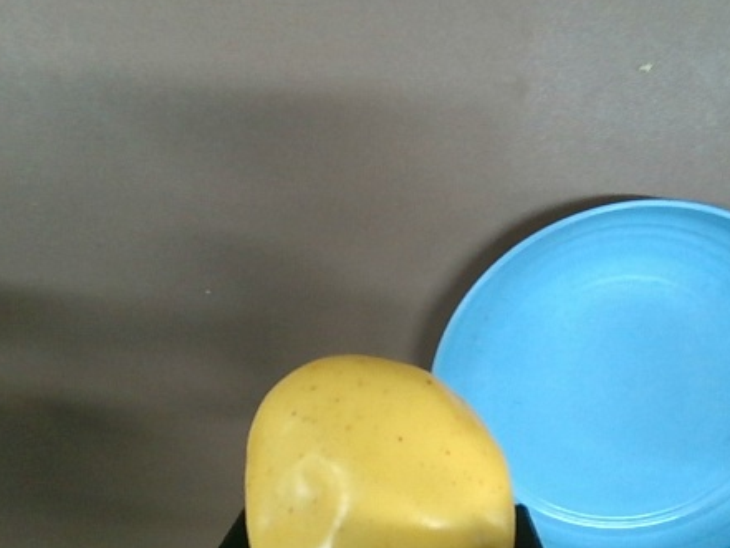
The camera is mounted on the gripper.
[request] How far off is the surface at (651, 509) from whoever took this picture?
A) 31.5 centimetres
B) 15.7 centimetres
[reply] A
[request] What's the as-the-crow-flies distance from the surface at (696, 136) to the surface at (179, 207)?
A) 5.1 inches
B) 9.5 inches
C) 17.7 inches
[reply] B
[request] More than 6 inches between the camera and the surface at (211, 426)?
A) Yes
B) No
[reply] A
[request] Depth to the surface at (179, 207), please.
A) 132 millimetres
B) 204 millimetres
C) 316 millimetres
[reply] C
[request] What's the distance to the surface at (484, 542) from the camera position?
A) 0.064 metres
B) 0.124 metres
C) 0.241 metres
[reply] B
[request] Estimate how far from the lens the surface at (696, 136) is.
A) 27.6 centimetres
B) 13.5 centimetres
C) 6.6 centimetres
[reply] A
